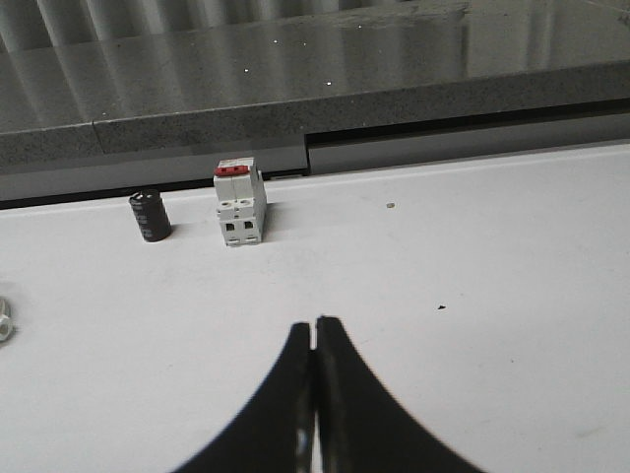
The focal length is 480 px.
<question>I'm trying to figure out if the point at (434, 343) or the point at (532, 102) is closer to the camera. Which?</question>
<answer>the point at (434, 343)</answer>
<question>How much distance separates the camera from the point at (249, 102)?</question>
<answer>around 54.0 centimetres</answer>
<question>In three-dimensional space, how far apart are the point at (532, 102) and the point at (434, 343)?</question>
<answer>around 32.0 centimetres</answer>
